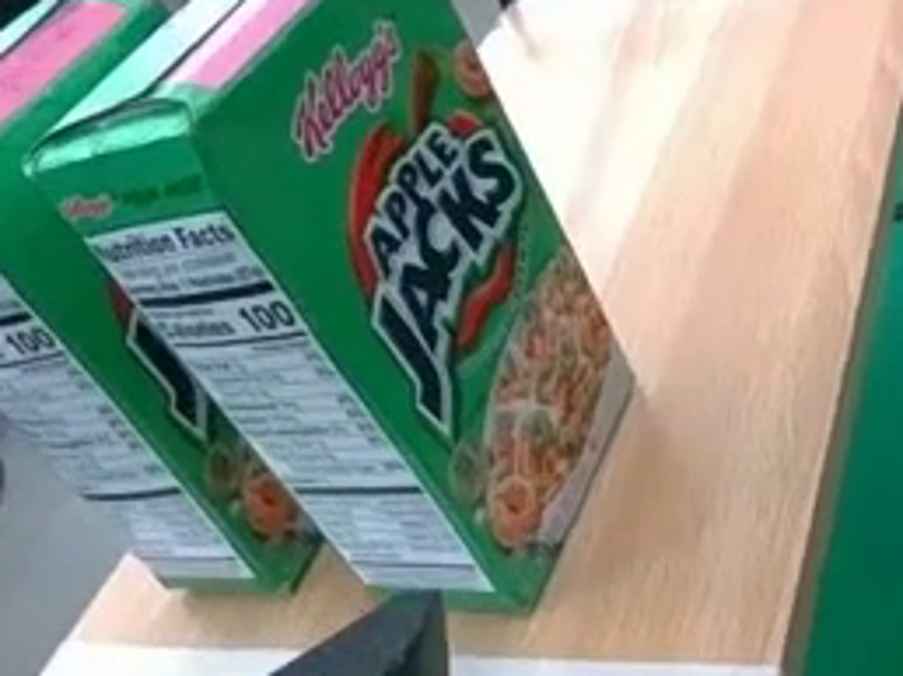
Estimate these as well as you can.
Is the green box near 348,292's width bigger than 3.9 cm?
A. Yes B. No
A. Yes
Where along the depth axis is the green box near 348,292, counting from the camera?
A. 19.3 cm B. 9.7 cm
A. 19.3 cm
